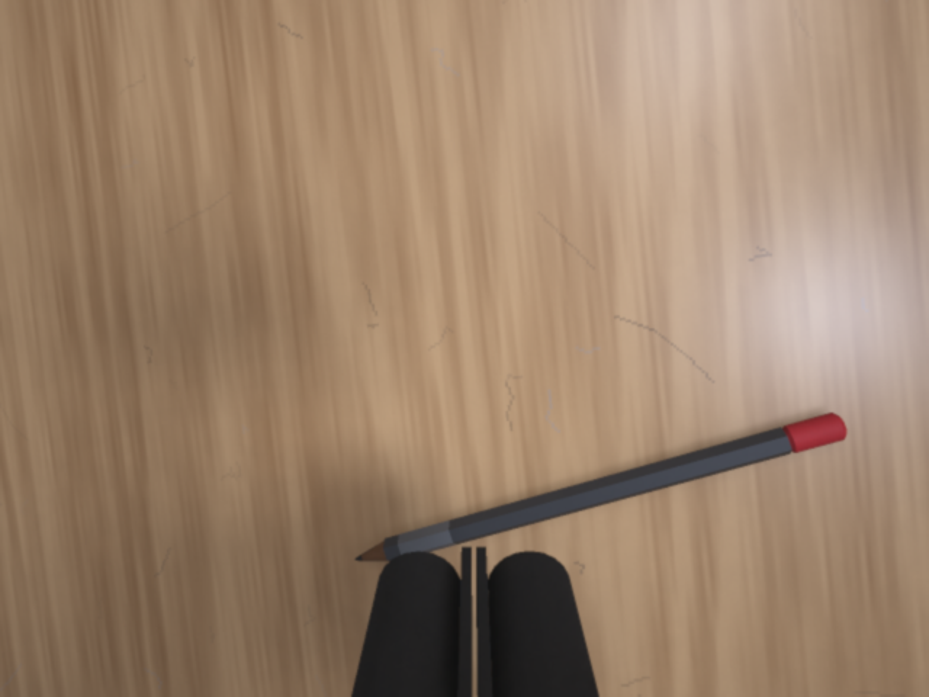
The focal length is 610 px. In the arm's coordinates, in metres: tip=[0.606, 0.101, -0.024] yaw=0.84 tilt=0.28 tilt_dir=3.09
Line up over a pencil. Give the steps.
Pencil: pixel (616, 487)
Going straight down, the gripper lands at: (520, 475)
Gap right in the picture ≈ 0.025 m
Gap up in the picture ≈ 0.000 m
Picture right, in the arm's axes = (cos(yaw), sin(yaw)) = (cos(0.84), sin(0.84)) = (0.667, 0.745)
Picture up, in the arm's axes = (-sin(yaw), cos(yaw)) = (-0.745, 0.667)
Move = gap right × picture right + gap up × picture up = 0.025 × (0.667, 0.745) + 0.000 × (-0.745, 0.667) = (0.017, 0.019) m
Goal = tip + move = (0.606, 0.101) + (0.017, 0.019) = (0.623, 0.120) m
Length of the move = √(0.017² + 0.019²) = 0.025 m
Lined up before the move (within 0.02 m)? 0.025 ≥ 0.02, so no
